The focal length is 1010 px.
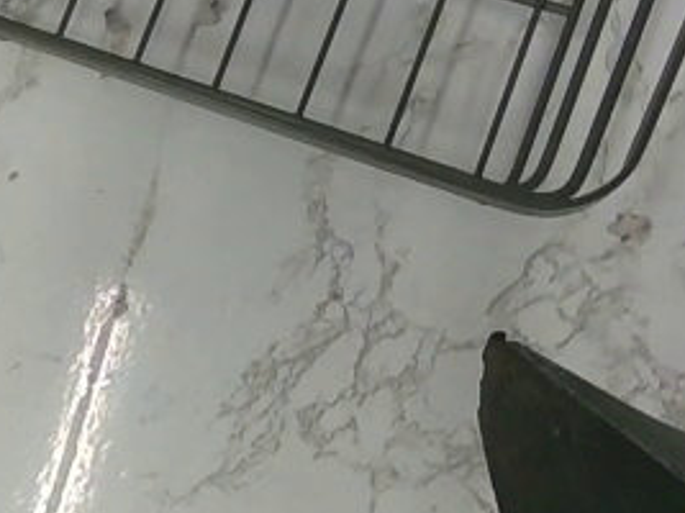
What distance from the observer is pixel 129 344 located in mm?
343

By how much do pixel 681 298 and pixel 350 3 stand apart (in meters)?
0.147

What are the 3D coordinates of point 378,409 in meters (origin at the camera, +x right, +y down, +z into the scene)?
(0.011, 0.050, 0.334)

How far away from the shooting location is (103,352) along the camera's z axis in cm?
34.3

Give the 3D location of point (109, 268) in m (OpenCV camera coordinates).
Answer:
(-0.082, 0.004, 0.347)

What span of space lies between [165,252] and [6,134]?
0.250 feet

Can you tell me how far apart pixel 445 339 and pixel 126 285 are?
0.110 m

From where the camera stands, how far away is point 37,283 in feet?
1.142

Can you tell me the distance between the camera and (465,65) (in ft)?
1.142

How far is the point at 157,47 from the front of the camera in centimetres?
35.6

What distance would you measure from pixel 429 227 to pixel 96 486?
5.63 inches

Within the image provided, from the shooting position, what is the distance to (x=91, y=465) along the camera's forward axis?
1.109ft

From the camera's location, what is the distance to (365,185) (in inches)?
13.58

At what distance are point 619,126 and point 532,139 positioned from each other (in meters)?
0.028

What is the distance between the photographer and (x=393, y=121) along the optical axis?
0.344 meters

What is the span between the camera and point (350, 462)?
1.091 ft

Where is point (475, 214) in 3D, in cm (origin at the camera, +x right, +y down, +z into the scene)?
(4.3, -1.4, 34.1)

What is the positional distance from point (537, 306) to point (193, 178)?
0.123 m
